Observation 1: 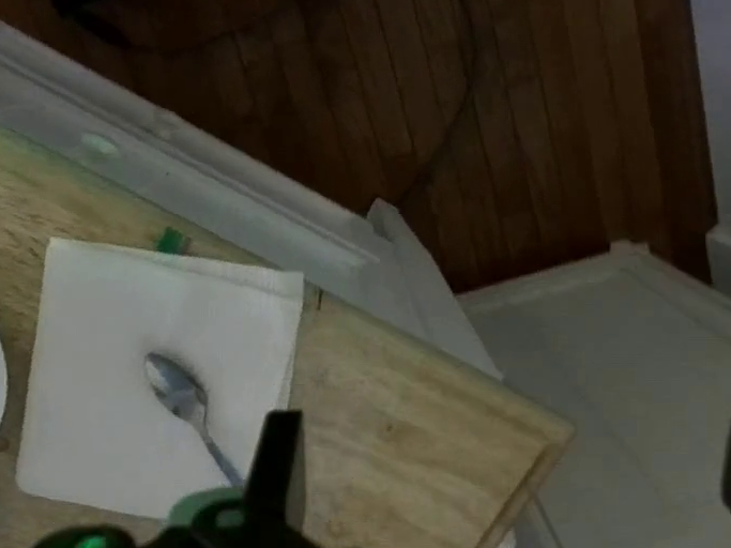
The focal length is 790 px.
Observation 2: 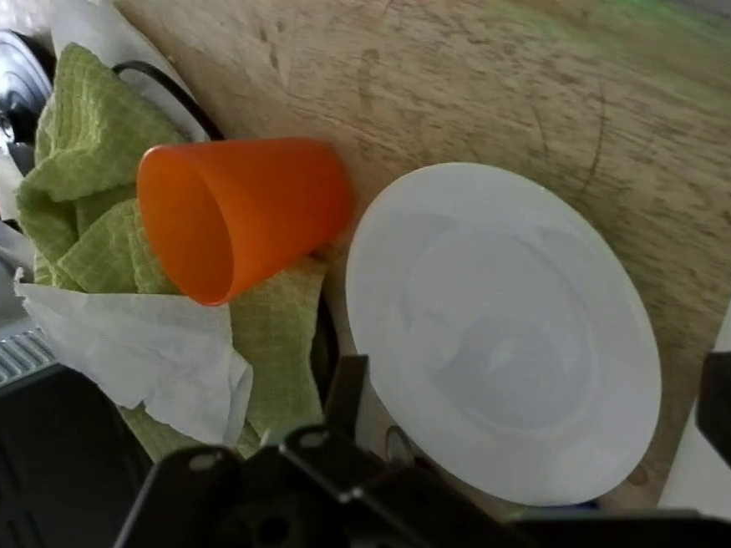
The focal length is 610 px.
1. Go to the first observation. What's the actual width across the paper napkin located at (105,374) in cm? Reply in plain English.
The width across the paper napkin located at (105,374) works out to 15.3 cm.
